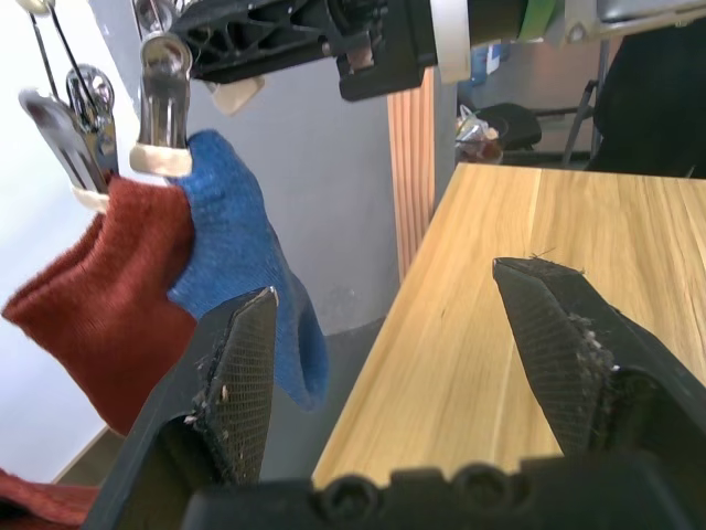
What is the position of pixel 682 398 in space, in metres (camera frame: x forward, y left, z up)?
(0.059, -0.044, -0.018)

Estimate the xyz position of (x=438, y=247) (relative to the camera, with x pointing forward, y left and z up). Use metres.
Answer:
(0.426, -0.080, 0.016)

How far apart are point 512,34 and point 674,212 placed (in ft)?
1.35

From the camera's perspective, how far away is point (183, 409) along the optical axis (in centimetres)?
6.3

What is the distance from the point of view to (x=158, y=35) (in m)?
0.12

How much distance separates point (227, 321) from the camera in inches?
3.23

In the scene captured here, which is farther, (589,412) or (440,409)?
(440,409)

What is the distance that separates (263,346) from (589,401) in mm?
64

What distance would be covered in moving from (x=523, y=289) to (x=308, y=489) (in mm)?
61

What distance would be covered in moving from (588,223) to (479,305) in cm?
16.8

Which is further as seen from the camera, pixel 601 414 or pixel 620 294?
pixel 620 294

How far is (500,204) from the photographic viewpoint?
476 millimetres

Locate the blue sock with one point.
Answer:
(237,222)

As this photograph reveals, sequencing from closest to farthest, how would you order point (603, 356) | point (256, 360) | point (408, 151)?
point (603, 356)
point (256, 360)
point (408, 151)

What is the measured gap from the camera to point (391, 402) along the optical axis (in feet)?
0.99

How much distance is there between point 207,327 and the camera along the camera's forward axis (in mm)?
82

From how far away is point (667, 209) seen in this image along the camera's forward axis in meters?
0.44

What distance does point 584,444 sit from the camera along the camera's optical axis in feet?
0.23
